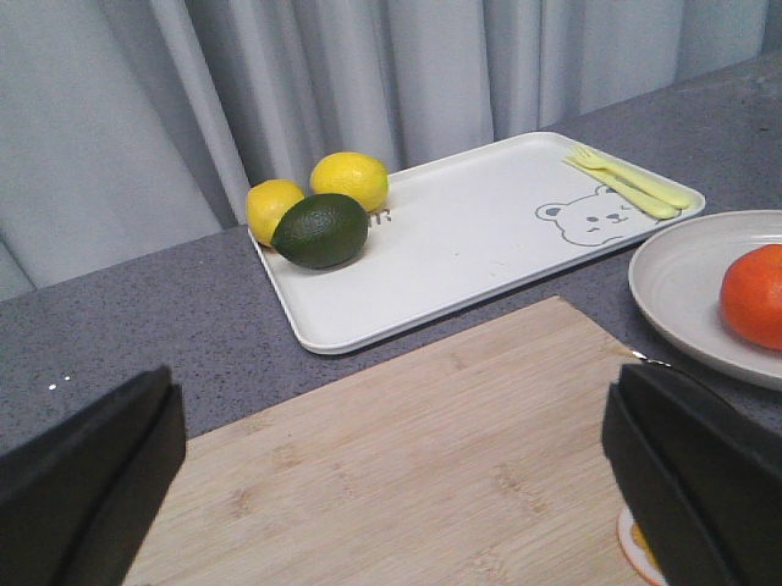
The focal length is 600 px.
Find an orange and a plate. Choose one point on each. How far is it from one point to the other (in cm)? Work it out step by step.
Orange: at (750, 293), depth ≈ 36.8 cm
Plate: at (679, 265), depth ≈ 46.2 cm
Offset across the image ≈ 1.7 cm
Depth offset = 46.2 - 36.8 = 9.4 cm
Straight-line distance = √(offset across the image² + depth offset²) = √(1.7² + 9.4²) = 9.6 cm
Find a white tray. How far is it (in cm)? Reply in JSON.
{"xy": [479, 222], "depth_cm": 57.3}
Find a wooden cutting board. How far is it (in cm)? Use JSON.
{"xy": [446, 464], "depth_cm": 32.9}
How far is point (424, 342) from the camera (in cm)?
43.5
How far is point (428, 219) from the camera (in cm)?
59.5
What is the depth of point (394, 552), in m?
0.290
